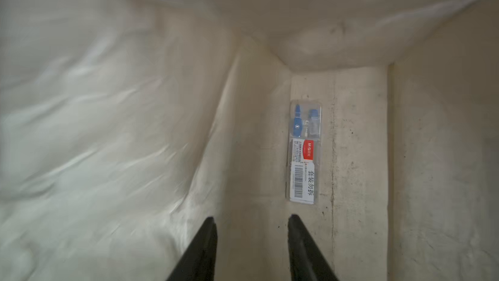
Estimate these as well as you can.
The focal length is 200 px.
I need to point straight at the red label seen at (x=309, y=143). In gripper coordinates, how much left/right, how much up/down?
Right 7.0 cm, down 5.9 cm
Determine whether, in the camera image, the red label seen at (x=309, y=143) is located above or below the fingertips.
Above
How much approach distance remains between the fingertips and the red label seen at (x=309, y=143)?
16.0 cm
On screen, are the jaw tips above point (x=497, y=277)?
Yes
